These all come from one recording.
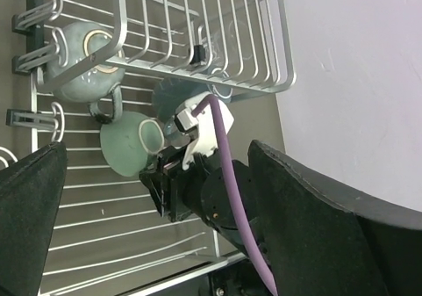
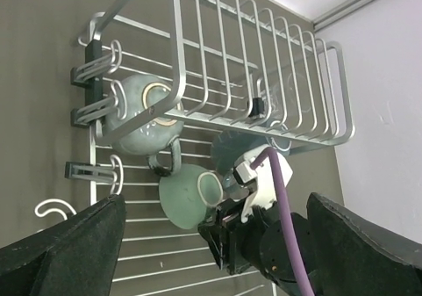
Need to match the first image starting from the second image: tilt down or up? down
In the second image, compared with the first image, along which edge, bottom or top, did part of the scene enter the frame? top
